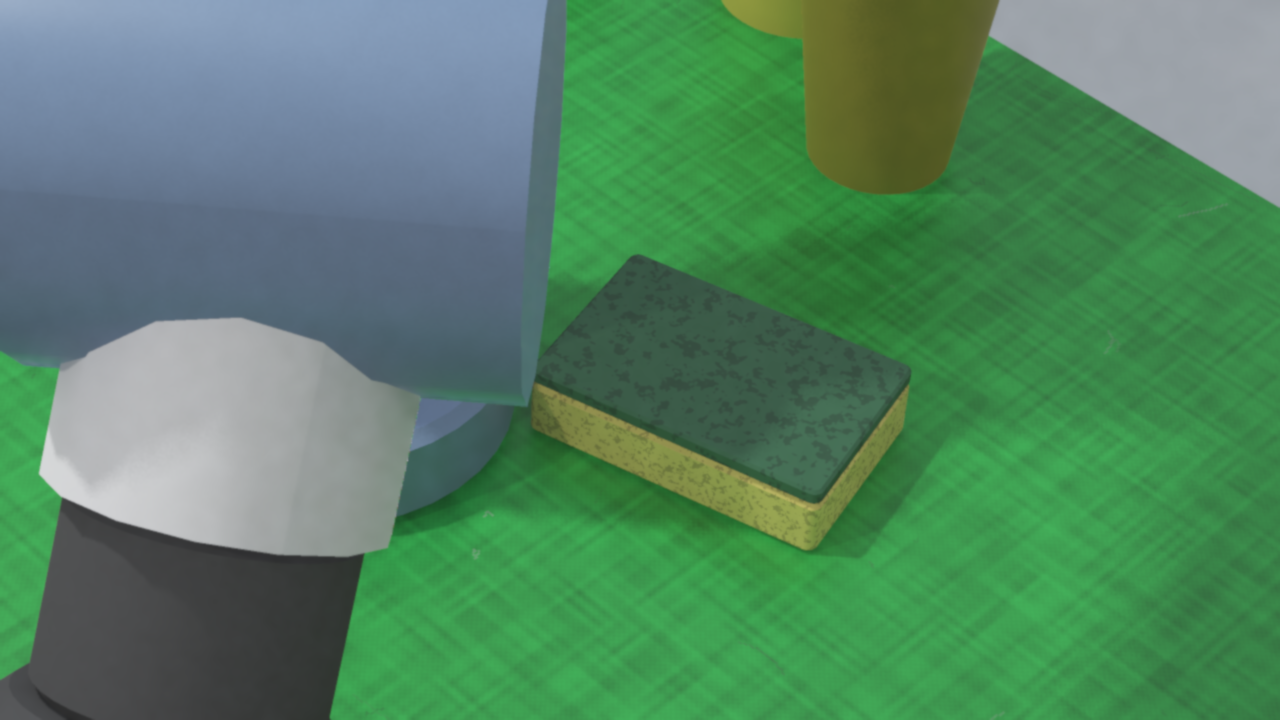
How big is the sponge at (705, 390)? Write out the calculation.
Physical size ≈ 10.8 cm
Edges: (566, 328), (874, 465)
Size in the image = √((874 - 566)² + (465 - 328)²) = 337 px
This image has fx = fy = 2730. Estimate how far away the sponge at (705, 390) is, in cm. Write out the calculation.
Distance = focal length × physical size / size in the image = 2730 × 10.8 / 337 = 87.5 cm
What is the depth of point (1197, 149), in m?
2.077
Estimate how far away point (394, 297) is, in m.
0.485
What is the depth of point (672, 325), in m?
0.887
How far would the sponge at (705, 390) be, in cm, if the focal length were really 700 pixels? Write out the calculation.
Distance = focal length × physical size / size in the image = 700 × 10.8 / 337 = 22.4 cm
